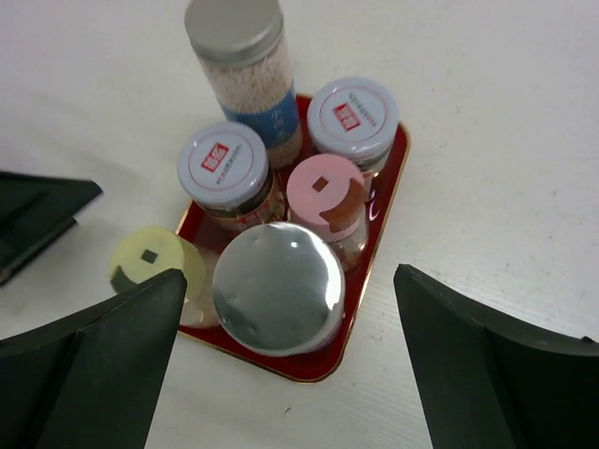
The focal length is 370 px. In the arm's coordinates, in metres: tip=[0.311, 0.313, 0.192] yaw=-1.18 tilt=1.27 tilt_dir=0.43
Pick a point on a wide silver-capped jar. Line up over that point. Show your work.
Wide silver-capped jar: pixel (279, 286)
Where the gripper would land: (290, 278)
Error right in the picture: about -0.005 m
Error up in the picture: about -0.003 m
Picture right, in the arm's axes = (cos(yaw), sin(yaw)) = (cos(-1.18), sin(-1.18)) = (0.381, -0.925)
Picture up, in the arm's axes = (-sin(yaw), cos(yaw)) = (0.925, 0.381)
Move = error right * picture right + error up * picture up = -0.005 * (0.381, -0.925) + (-0.003) * (0.925, 0.381) = (-0.005, 0.003) m
Goal = tip + move = (0.311, 0.313) + (-0.005, 0.003) = (0.306, 0.316) m
Length of the move = sqrt((-0.005)^2 + 0.003^2) = 0.006 m
Lined up to begin with (within 0.02 m)? 0.006 < 0.02, so yes
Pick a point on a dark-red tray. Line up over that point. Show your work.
Dark-red tray: pixel (359, 273)
Where the gripper would land: (290, 278)
Error right in the picture: about 0.035 m
Error up in the picture: about 0.042 m
Picture right, in the arm's axes = (cos(yaw), sin(yaw)) = (cos(-1.18), sin(-1.18)) = (0.381, -0.925)
Picture up, in the arm's axes = (-sin(yaw), cos(yaw)) = (0.925, 0.381)
Move = error right * picture right + error up * picture up = 0.035 * (0.381, -0.925) + 0.042 * (0.925, 0.381) = (0.052, -0.016) m
Goal = tip + move = (0.311, 0.313) + (0.052, -0.016) = (0.363, 0.297) m
Length of the move = sqrt(0.052^2 + (-0.016)^2) = 0.054 m
Lined up to begin with (within 0.02 m)? 0.054 >= 0.02, so no
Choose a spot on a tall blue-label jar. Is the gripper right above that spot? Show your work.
Tall blue-label jar: pixel (245, 70)
Where the gripper would land: (290, 278)
Error right in the picture: about -0.030 m
Error up in the picture: about 0.135 m
Picture right, in the arm's axes = (cos(yaw), sin(yaw)) = (cos(-1.18), sin(-1.18)) = (0.381, -0.925)
Picture up, in the arm's axes = (-sin(yaw), cos(yaw)) = (0.925, 0.381)
Move = error right * picture right + error up * picture up = -0.030 * (0.381, -0.925) + 0.135 * (0.925, 0.381) = (0.113, 0.079) m
Goal = tip + move = (0.311, 0.313) + (0.113, 0.079) = (0.424, 0.392) m
Length of the move = sqrt(0.113^2 + 0.079^2) = 0.138 m
Lined up (within 0.02 m)? 0.138 >= 0.02, so no
